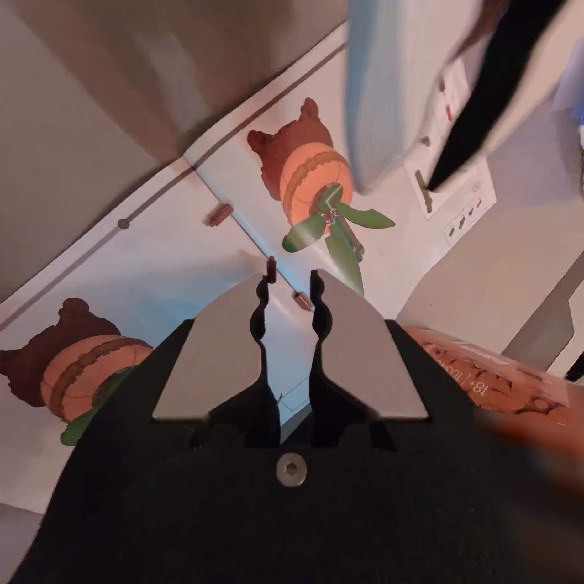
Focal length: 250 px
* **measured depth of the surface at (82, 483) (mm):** 50
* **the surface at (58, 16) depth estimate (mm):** 102
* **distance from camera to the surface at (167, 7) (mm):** 114
